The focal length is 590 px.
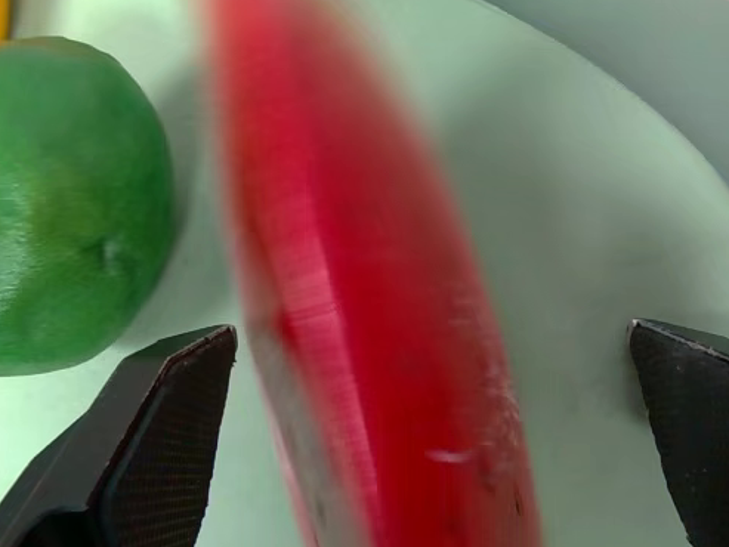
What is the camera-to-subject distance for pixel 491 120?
0.384 feet

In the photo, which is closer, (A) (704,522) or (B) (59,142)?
(A) (704,522)

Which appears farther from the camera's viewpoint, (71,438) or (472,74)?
(472,74)

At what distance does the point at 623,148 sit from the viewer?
0.110 m

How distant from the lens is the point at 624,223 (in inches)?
4.23

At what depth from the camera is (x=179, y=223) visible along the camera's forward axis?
0.137 m

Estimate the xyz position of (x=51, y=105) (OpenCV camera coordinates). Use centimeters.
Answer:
(-5.8, -3.1, 10.9)

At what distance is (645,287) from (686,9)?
0.183ft

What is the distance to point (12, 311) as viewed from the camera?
0.105 meters

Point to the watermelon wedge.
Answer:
(377, 377)

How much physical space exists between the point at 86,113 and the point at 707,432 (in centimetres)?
11.7

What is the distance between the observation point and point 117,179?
0.113 meters

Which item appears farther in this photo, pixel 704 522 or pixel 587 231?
pixel 587 231

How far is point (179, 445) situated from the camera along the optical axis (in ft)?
0.244

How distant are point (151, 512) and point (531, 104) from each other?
98mm

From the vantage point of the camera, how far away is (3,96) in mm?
108

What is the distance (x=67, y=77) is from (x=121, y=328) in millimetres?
51

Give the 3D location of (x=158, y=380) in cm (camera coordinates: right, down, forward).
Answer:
(-2.5, 1.3, 7.2)
